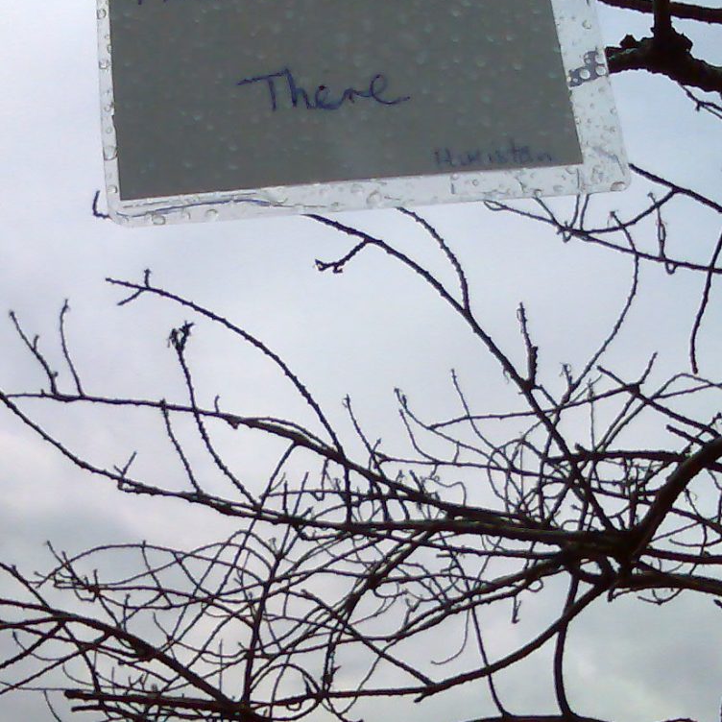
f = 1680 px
Depth of the laminated card at (348,60) from the viewer (m)? Number only.
Answer:
0.355
Using depth, how far is the laminated card at (348,60) from pixel (543,126) (m)? Number only.
Answer:
0.044
I want to know how far pixel (493,166) is from the camera. In m, please. Number only.
Answer:
0.353
